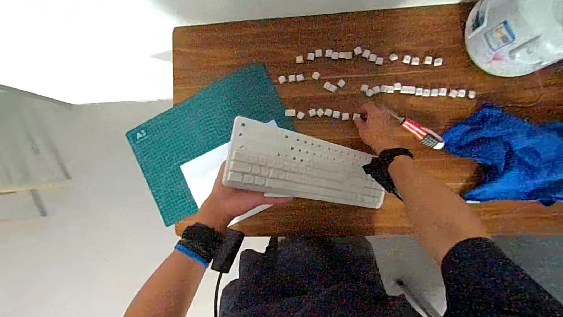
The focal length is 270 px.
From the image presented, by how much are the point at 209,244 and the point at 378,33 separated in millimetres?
660

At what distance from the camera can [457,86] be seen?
27.87 inches

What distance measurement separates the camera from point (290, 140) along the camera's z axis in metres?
0.537

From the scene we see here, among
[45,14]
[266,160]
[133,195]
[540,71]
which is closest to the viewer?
[266,160]

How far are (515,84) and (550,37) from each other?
0.170 meters

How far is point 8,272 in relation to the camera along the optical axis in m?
1.312

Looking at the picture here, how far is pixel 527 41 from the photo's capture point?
1.751 feet

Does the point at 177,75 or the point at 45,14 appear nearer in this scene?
the point at 177,75

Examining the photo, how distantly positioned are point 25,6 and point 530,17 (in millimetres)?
1912

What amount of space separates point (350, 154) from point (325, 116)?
0.149 m

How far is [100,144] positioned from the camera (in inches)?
73.53

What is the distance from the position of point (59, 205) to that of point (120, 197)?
13.54 inches

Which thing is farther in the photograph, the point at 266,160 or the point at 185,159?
the point at 185,159

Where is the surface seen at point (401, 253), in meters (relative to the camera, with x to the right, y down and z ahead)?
(0.285, 0.227, 0.637)

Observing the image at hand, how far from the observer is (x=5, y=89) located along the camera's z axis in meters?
1.369

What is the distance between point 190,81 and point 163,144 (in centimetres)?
19.5

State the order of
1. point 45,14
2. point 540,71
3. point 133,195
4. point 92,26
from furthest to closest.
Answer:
point 133,195 → point 92,26 → point 45,14 → point 540,71

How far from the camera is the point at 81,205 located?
1.775m

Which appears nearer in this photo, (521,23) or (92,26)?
(521,23)

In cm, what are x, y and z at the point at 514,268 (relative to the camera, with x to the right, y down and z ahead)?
(23.8, 11.2, 27.4)

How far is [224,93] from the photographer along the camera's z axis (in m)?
0.751

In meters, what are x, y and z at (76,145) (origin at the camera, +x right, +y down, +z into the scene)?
(-1.362, -0.088, 1.776)

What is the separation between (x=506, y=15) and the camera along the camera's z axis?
554 mm
